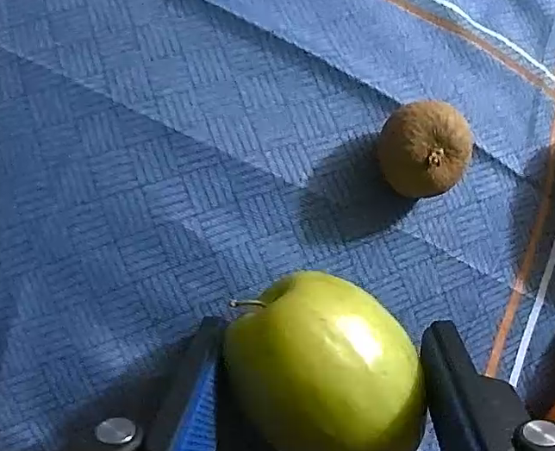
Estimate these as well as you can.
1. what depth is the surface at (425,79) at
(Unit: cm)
15.2 centimeters.
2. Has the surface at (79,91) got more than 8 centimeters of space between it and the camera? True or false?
True.
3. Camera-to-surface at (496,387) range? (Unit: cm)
9.5 centimeters.
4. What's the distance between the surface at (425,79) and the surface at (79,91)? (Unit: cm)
10.0 centimeters.
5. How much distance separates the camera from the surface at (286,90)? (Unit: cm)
14.2 centimeters.
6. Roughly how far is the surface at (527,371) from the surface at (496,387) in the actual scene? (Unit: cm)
6.6 centimeters.
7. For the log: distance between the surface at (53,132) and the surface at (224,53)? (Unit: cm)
5.1 centimeters.
